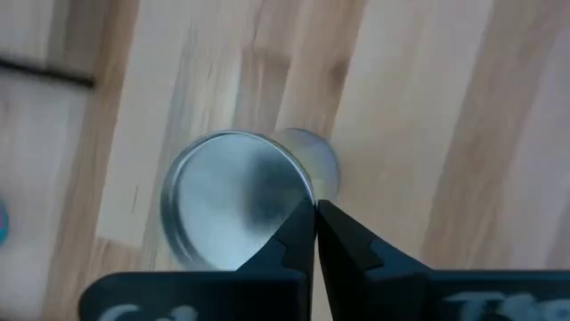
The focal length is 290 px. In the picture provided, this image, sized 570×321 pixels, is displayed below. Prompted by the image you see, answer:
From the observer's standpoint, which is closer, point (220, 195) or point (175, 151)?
point (220, 195)

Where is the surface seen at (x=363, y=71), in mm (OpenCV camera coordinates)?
(58, -70, 220)

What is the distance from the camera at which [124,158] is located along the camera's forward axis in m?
0.244

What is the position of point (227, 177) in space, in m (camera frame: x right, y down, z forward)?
(-0.025, 0.006, 0.121)

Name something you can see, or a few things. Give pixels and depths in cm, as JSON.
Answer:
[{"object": "can", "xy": [237, 201], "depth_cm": 12.1}]

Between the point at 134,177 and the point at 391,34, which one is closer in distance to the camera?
the point at 391,34

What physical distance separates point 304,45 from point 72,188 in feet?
0.766

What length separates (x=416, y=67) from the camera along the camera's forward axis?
21.5 cm

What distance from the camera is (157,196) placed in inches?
9.61

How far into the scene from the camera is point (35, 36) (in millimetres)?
196

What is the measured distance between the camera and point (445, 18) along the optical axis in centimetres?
21.1

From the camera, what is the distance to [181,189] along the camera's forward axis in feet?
0.405

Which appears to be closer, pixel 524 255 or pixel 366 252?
pixel 366 252

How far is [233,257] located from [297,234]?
0.191 ft

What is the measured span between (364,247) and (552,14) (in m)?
0.250

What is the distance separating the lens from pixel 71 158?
249mm

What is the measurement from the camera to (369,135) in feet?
0.731

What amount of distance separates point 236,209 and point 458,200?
181mm
